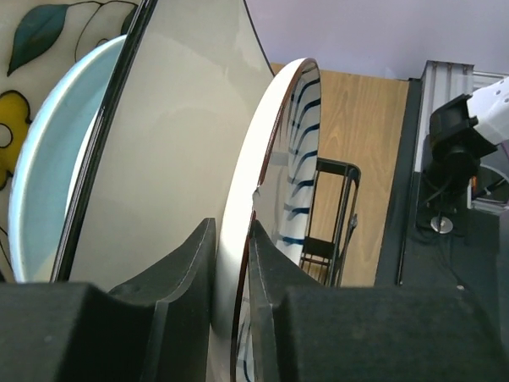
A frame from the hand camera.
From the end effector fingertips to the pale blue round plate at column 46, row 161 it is eight centimetres.
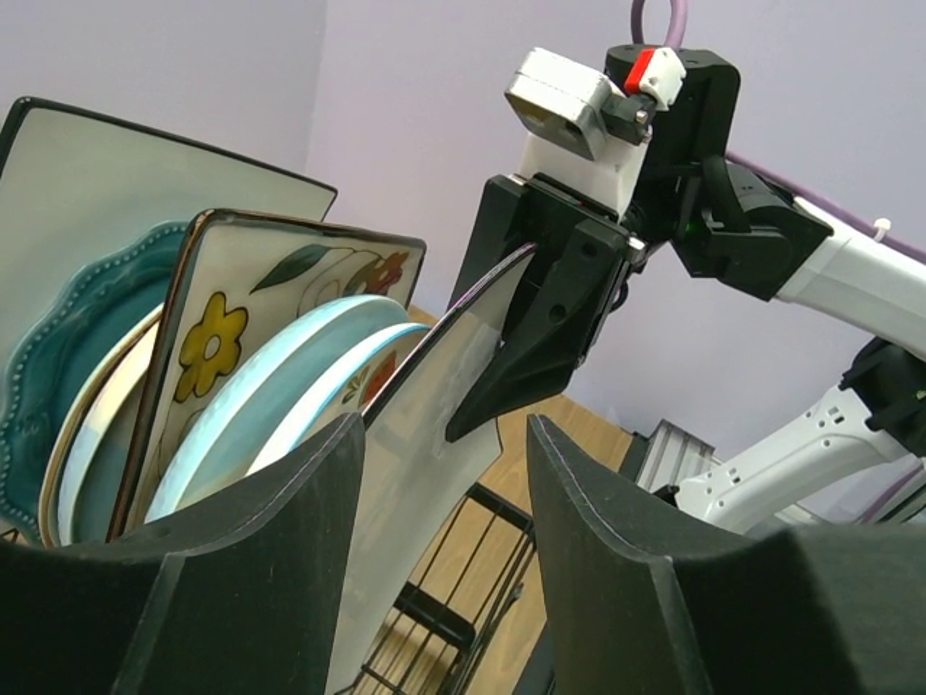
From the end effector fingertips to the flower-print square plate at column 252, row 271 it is thirteen centimetres.
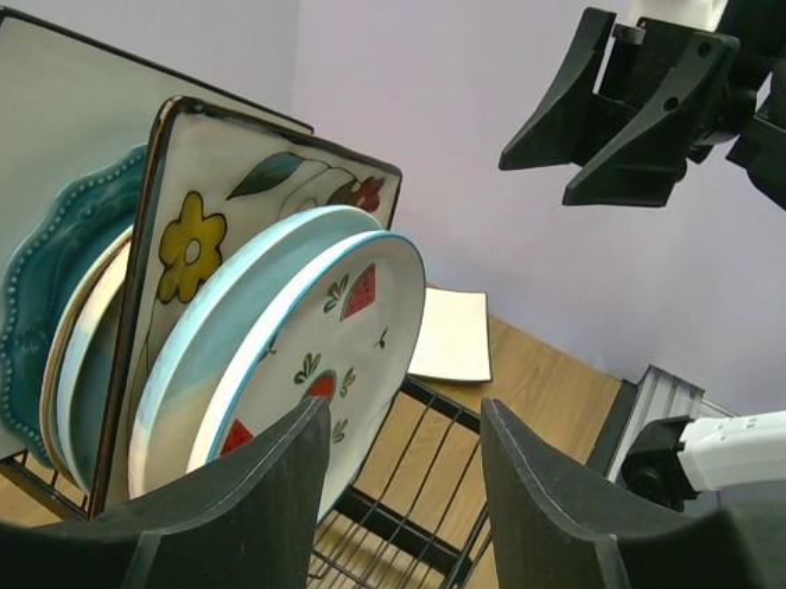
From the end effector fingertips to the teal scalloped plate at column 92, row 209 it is twenty centimetres.
